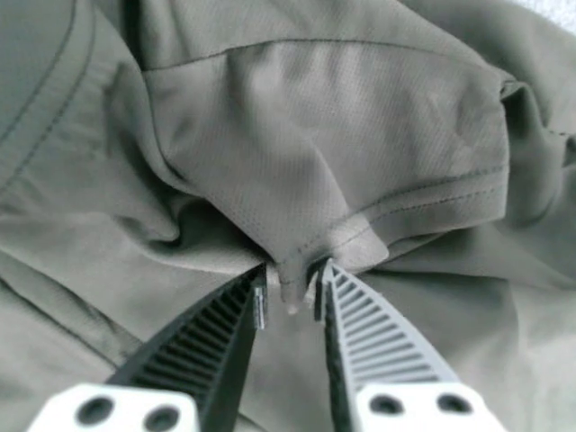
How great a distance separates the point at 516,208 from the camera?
171 millimetres

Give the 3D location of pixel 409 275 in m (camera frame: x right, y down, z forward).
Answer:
(0.051, 0.025, 0.170)

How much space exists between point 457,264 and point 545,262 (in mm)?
44

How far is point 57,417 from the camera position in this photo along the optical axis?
6.8 centimetres

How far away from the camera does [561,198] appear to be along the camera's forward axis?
0.577 feet

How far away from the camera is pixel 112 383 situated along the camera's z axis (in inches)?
3.13

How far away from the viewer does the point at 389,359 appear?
8.6 centimetres

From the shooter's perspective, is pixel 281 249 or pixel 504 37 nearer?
pixel 281 249

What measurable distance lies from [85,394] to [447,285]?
0.143 metres

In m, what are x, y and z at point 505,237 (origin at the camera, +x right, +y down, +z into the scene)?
(0.091, 0.008, 0.171)

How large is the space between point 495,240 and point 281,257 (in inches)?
3.62

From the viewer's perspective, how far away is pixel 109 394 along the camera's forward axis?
0.073m

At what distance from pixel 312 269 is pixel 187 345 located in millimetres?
57

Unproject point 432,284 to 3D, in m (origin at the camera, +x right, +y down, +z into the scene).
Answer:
(0.061, 0.028, 0.171)

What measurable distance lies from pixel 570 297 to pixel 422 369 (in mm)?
144

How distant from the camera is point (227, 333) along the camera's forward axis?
100mm

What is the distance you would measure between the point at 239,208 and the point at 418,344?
0.069 metres

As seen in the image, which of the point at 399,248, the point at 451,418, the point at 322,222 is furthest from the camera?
the point at 399,248

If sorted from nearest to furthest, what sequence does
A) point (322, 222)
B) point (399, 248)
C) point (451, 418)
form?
point (451, 418) < point (322, 222) < point (399, 248)

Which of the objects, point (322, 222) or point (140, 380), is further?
point (322, 222)

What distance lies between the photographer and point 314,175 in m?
0.131

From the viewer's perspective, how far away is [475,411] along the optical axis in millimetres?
71

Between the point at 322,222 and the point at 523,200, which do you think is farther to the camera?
the point at 523,200
